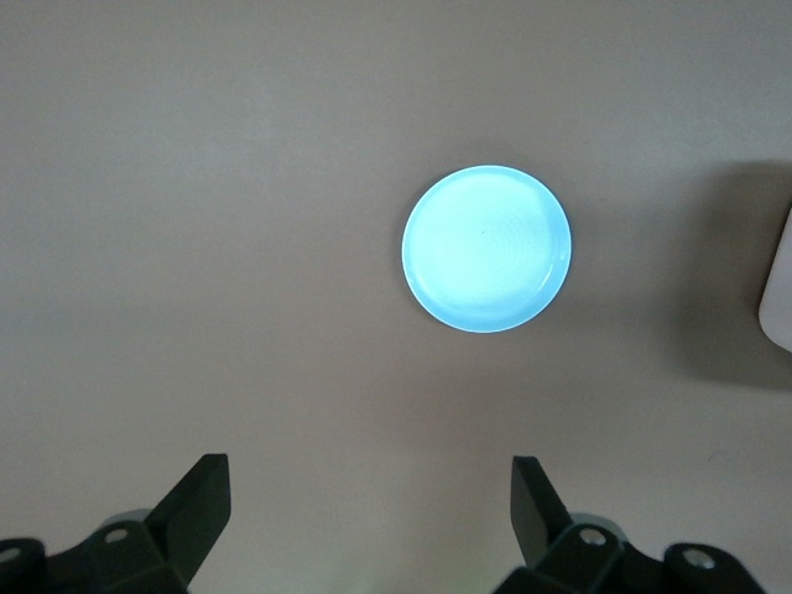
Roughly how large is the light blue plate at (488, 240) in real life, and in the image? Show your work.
Real span ≈ 18.5 cm
Opposite edges: (402, 249), (571, 249)
Span in pixels = 571 − 402 = 169 px
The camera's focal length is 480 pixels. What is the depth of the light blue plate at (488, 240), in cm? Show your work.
Distance = focal length × real span ÷ span in pixels = 480 × 18.5 ÷ 169 = 52.5 cm
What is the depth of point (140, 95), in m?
0.519
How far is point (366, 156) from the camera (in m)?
0.525
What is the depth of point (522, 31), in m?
0.488
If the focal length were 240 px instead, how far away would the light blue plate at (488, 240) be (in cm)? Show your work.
Distance = focal length × real span ÷ span in pixels = 240 × 18.5 ÷ 169 = 26.3 cm
